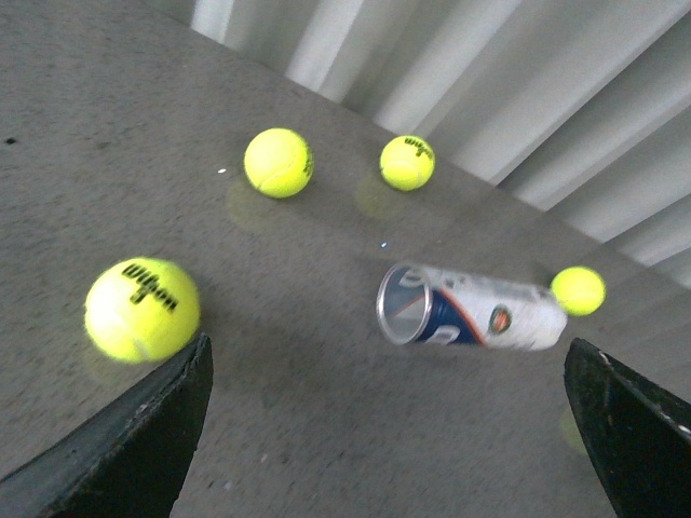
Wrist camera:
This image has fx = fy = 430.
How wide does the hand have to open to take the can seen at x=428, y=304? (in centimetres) 6 cm
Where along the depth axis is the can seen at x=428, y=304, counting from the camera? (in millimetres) 341 mm
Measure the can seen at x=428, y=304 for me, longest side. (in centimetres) 17 cm
